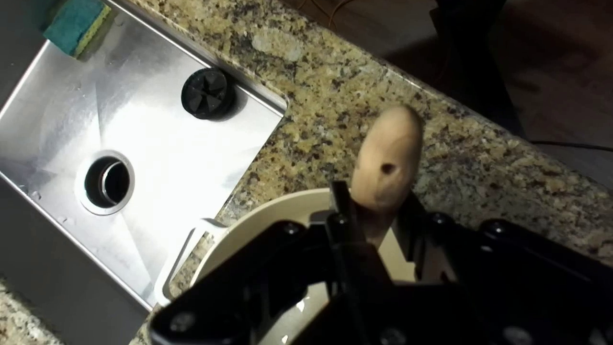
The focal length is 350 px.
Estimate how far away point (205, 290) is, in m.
0.093
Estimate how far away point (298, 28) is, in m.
0.390
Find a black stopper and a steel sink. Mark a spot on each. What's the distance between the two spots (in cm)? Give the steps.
Black stopper: at (206, 93), depth ≈ 55.3 cm
Steel sink: at (143, 144), depth ≈ 60.0 cm
Difference in the image plane ≈ 14.2 cm
Depth difference = 60.0 − 55.3 = 4.7 cm
Total distance = √(difference in the image plane² + depth difference²) = √(14.2² + 4.7²) = 15.0 cm
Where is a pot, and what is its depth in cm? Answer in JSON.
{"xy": [267, 207], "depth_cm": 26.7}
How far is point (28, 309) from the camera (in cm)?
42.8
